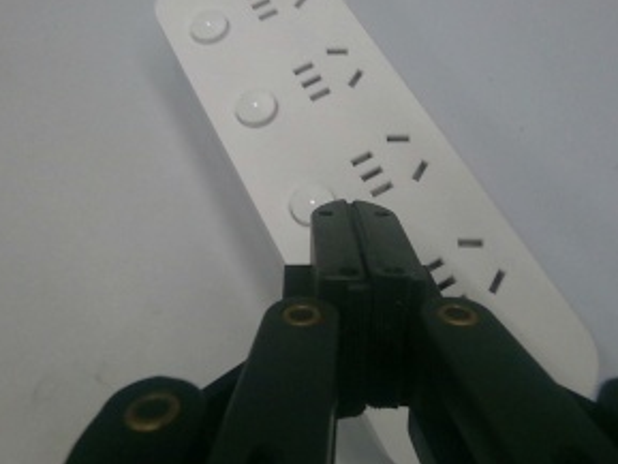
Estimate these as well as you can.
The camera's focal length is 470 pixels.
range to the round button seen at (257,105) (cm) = 16.0
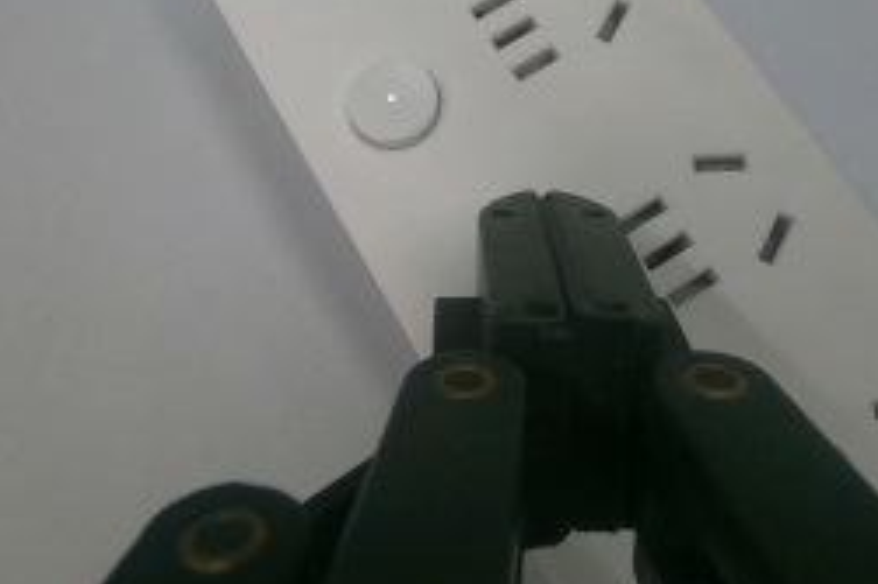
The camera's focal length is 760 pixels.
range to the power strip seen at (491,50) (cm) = 11.8
